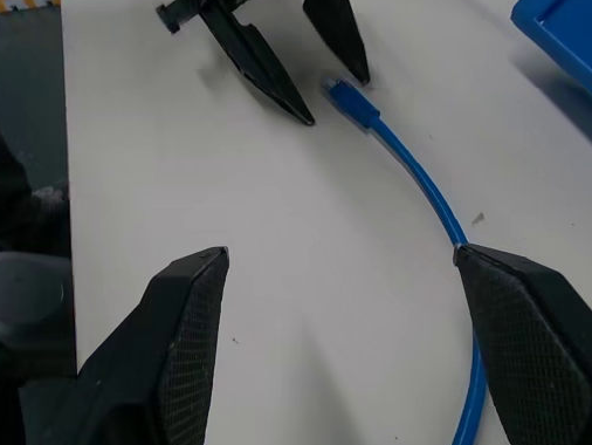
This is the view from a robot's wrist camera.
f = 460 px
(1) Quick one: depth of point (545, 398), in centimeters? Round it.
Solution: 7 centimeters
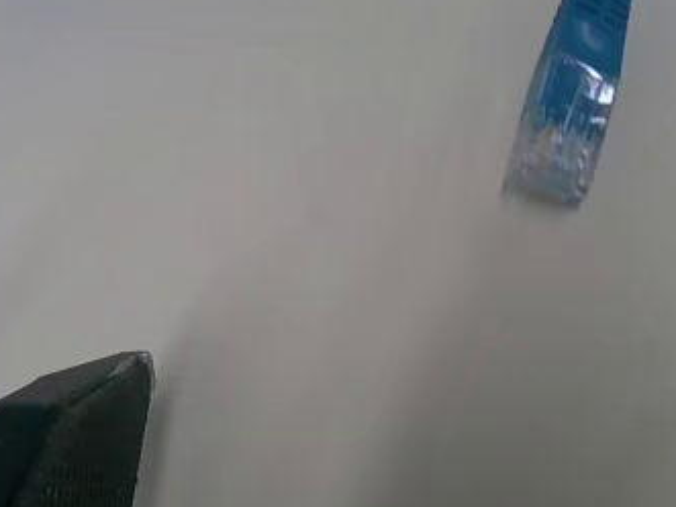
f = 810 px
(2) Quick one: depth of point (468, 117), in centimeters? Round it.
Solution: 13 centimeters
